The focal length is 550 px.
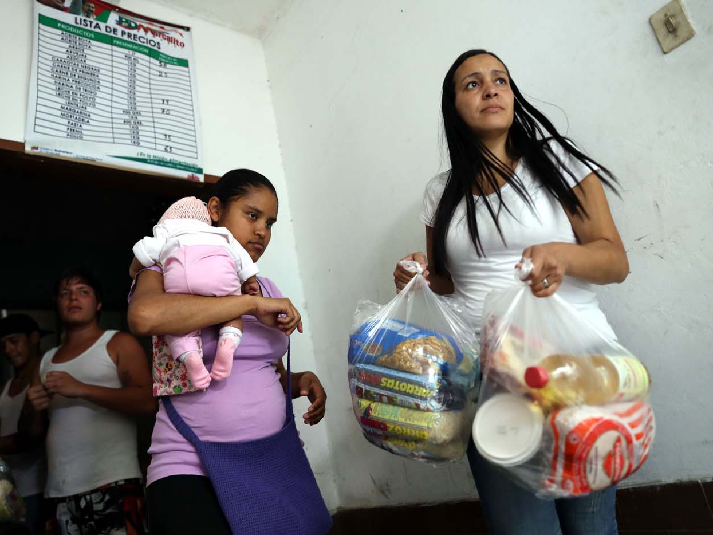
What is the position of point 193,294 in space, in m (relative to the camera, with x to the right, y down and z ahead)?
(-0.31, 0.05, 1.05)

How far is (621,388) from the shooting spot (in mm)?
766

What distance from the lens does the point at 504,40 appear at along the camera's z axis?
156 cm

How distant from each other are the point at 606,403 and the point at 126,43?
7.29 feet

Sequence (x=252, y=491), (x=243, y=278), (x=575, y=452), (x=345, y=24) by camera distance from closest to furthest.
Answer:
(x=575, y=452) → (x=252, y=491) → (x=243, y=278) → (x=345, y=24)

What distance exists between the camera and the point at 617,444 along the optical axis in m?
0.73

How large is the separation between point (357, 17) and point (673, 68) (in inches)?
48.4

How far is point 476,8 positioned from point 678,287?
982 millimetres

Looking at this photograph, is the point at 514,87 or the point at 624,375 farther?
the point at 514,87

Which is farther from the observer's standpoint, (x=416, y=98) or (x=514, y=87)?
(x=416, y=98)

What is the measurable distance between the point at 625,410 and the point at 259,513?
644 millimetres

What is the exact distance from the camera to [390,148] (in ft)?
6.28

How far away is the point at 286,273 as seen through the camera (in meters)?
2.32

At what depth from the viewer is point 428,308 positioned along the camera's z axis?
3.60 feet

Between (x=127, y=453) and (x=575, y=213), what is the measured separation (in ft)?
5.14

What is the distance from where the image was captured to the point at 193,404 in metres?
1.07

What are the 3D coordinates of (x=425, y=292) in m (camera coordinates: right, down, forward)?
(0.14, 0.05, 1.12)

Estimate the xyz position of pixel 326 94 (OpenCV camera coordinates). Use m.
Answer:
(-0.12, -0.71, 2.24)

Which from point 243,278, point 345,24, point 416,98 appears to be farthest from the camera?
point 345,24

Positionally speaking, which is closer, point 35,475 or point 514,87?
point 514,87

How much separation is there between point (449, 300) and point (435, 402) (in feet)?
0.89

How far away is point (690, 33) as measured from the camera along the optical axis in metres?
1.19

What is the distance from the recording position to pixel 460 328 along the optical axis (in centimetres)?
105
